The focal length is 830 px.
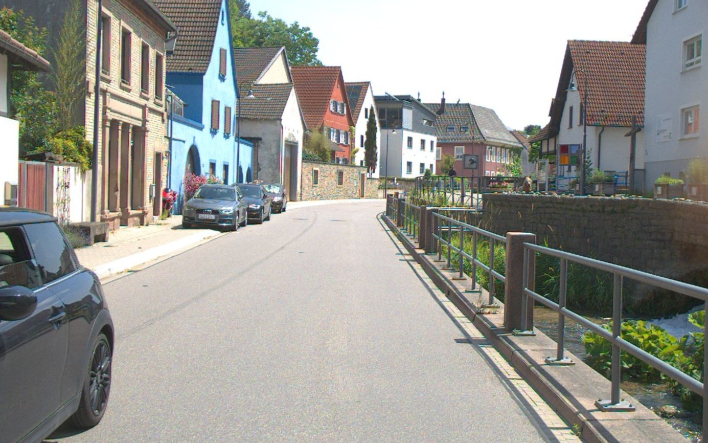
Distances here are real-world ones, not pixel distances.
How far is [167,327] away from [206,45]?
34.3 m

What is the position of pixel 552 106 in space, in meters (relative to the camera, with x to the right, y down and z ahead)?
(12.99, -7.15, 53.26)

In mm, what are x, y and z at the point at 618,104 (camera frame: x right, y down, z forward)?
(14945, -6293, 45910)

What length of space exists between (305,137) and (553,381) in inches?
2524

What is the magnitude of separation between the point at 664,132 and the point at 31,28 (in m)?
26.5

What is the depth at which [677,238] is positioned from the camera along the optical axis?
15566 mm

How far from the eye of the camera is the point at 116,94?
24764mm

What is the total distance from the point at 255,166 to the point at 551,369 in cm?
5089

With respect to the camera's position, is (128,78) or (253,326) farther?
(128,78)

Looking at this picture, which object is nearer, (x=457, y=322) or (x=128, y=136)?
(x=457, y=322)

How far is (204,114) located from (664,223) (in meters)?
29.3

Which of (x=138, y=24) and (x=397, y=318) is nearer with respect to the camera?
(x=397, y=318)

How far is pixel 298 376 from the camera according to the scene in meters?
7.50

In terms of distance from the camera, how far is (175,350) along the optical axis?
327 inches

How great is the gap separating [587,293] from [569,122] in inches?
1447

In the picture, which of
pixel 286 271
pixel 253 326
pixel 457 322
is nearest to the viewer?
pixel 253 326

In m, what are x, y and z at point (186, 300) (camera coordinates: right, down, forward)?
(-2.42, 1.08, 12.03)

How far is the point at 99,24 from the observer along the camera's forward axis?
22274mm

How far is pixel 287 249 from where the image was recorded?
21.6m

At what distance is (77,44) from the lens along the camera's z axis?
71.1 feet

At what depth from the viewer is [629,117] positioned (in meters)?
45.2

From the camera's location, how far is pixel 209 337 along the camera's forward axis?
9064 millimetres

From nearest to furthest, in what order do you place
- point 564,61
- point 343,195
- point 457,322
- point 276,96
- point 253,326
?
point 253,326 → point 457,322 → point 564,61 → point 276,96 → point 343,195
